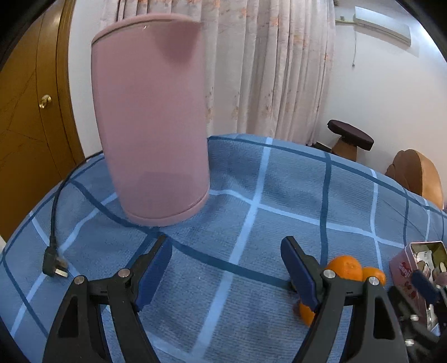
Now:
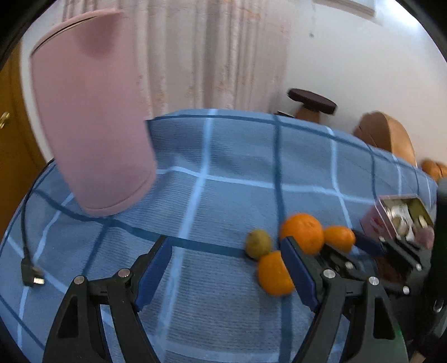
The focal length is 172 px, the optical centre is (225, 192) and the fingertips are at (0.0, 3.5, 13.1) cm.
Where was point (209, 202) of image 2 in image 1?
[260, 232]
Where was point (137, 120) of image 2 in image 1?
[200, 135]
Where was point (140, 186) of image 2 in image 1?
[193, 204]
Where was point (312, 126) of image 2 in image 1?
[358, 168]
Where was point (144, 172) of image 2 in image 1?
[198, 189]
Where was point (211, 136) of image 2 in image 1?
[267, 165]
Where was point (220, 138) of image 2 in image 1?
[275, 169]
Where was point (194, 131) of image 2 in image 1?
[250, 158]
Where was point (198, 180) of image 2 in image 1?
[250, 207]
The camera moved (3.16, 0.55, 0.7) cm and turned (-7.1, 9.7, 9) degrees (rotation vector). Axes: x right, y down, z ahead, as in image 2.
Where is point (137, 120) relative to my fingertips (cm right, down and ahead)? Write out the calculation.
Match in image 1: (200, 135)
Lens distortion: too large to triangulate
Depth ≈ 16.4 cm
Right of the camera ≈ -10.0 cm
Down from the camera ≈ -8.2 cm
Offset = (right, down, depth) - fingertips = (-10.0, -8.2, 16.4) - (0.0, 3.5, 13.1) = (-10.0, -11.7, 3.3) cm
Between the fingers? no
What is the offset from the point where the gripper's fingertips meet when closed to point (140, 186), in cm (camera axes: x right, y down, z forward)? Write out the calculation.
Match in image 1: (193, 204)
Lens distortion: too large to triangulate
Depth ≈ 19.5 cm
Right of the camera ≈ -10.5 cm
Down from the camera ≈ -0.7 cm
Offset = (right, down, depth) - fingertips = (-10.5, -0.7, 19.5) - (0.0, 3.5, 13.1) = (-10.5, -4.2, 6.4) cm
Between the fingers? no
